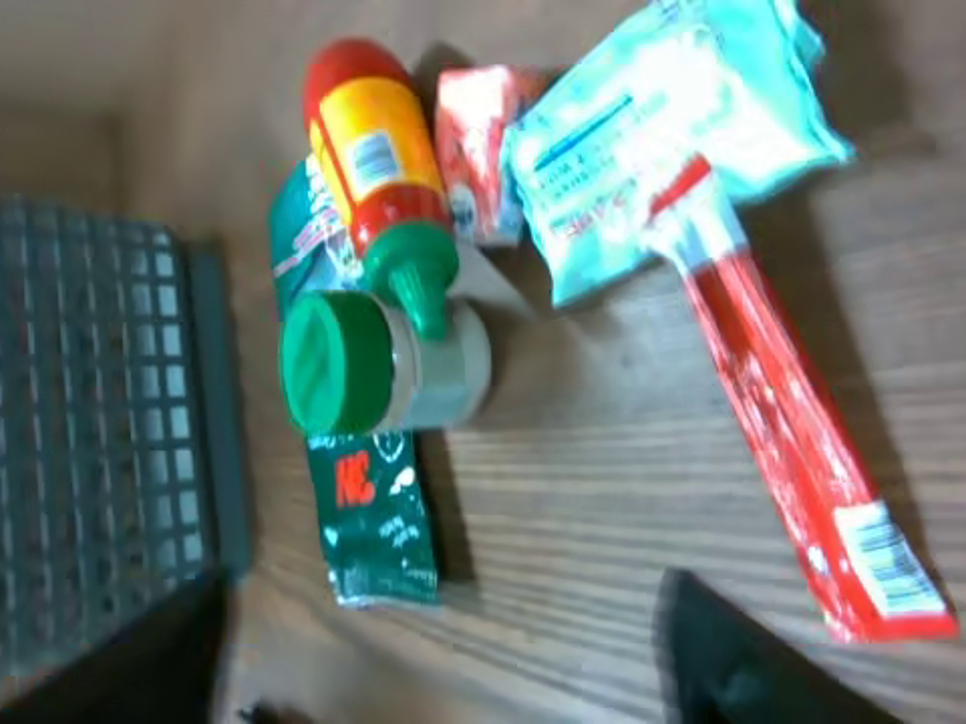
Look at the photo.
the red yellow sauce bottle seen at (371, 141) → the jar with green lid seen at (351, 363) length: 10.2 centimeters
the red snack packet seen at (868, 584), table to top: 3.2 centimeters
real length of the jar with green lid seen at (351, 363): 9.9 centimeters
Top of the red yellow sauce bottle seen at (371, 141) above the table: 7.0 centimeters
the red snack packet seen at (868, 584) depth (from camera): 17.8 centimeters
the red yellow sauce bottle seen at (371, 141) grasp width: 4.7 centimeters
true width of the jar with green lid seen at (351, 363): 5.5 centimeters
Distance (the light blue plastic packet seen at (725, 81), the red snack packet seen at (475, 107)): 11.9 centimeters
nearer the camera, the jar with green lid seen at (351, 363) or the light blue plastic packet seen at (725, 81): The light blue plastic packet
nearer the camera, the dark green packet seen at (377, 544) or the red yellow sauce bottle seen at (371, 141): The red yellow sauce bottle
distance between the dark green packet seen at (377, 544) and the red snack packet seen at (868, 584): 26.1 centimeters
